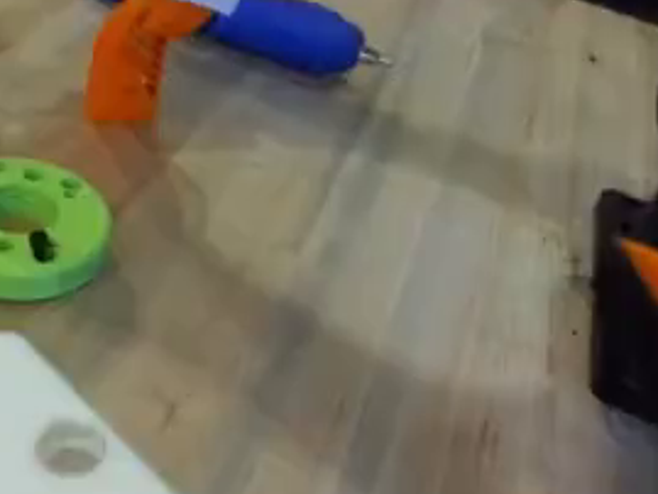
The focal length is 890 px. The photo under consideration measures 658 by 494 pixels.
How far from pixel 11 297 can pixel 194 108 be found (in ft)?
0.72

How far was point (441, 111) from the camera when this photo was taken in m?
0.66

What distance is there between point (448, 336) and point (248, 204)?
129mm

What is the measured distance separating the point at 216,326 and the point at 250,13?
285 mm

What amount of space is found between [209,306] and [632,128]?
0.44m

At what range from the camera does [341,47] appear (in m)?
0.62

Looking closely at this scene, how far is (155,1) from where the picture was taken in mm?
470

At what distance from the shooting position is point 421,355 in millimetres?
439

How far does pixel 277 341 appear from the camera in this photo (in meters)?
0.41

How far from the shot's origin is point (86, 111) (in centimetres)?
51.3

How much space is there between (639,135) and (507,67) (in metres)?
0.12

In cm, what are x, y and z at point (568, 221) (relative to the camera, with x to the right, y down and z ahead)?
(14.6, -1.6, 58.4)

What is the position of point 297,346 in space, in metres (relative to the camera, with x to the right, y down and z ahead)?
(-0.015, 0.046, 0.417)

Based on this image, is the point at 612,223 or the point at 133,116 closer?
the point at 133,116

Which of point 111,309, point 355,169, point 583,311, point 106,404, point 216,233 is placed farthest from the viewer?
point 355,169

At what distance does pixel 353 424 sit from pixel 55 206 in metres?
0.17

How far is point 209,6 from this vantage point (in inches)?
17.46

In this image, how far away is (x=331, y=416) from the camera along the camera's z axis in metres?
0.39

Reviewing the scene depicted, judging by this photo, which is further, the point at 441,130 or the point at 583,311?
the point at 441,130

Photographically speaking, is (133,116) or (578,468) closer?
(578,468)

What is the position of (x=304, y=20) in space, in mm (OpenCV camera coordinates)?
(-18, -156, 616)

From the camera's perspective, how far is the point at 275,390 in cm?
39.0

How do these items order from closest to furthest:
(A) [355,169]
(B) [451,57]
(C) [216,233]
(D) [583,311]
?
(C) [216,233]
(D) [583,311]
(A) [355,169]
(B) [451,57]
